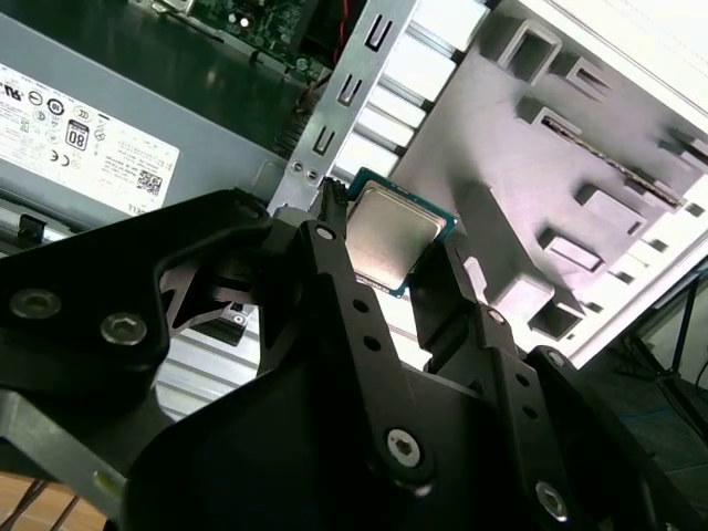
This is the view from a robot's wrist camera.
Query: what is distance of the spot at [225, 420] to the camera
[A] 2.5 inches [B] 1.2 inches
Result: A
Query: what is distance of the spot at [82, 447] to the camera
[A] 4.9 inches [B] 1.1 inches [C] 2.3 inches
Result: C
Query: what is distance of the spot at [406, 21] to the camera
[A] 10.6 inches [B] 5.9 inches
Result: B
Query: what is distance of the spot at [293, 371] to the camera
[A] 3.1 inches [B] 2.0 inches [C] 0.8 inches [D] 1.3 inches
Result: A
